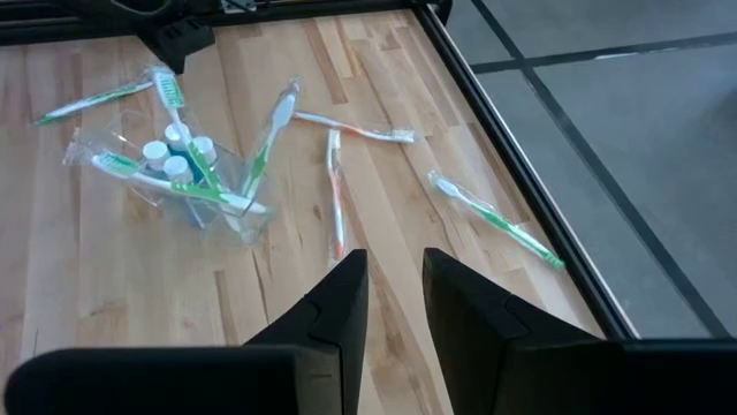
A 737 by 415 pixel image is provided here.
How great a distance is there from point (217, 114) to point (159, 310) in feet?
0.874

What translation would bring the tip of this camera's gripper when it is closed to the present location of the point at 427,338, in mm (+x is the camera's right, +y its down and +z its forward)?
(56, 124, 294)

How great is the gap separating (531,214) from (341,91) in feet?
1.055

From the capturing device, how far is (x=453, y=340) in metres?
0.088

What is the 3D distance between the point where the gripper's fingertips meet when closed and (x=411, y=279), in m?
0.334

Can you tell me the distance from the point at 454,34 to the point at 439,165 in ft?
5.850

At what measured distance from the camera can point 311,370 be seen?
39mm

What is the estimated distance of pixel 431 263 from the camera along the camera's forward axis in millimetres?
105

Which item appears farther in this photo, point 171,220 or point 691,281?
point 691,281

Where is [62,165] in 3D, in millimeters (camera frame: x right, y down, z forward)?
(-364, -48, 447)

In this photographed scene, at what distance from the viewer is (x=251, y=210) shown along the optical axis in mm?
443

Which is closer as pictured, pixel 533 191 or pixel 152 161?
pixel 152 161

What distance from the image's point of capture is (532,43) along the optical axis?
2082 millimetres

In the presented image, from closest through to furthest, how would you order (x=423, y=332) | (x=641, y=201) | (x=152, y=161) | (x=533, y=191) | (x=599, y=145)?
(x=152, y=161)
(x=423, y=332)
(x=533, y=191)
(x=641, y=201)
(x=599, y=145)

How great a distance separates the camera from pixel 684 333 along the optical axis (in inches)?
53.49

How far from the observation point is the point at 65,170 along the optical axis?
0.444 m

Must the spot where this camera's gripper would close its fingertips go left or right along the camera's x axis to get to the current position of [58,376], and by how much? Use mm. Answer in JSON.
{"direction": "left", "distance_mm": 40}

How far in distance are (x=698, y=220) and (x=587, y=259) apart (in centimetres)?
166.5

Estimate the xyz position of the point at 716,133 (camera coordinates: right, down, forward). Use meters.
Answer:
(1.812, -0.371, 1.921)

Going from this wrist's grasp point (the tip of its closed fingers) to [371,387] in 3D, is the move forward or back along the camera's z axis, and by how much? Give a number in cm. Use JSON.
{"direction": "forward", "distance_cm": 26.4}

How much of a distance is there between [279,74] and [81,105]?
0.263 metres

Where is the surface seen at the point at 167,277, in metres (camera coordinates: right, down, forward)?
(-0.212, 0.077, 0.400)

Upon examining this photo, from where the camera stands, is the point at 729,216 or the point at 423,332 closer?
the point at 423,332

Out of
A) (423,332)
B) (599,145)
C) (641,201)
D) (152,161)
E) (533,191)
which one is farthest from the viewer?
(599,145)

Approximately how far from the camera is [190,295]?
39.4cm

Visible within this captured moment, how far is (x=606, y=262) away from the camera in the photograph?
4.778 ft

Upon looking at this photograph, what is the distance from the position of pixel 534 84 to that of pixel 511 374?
2.133 meters
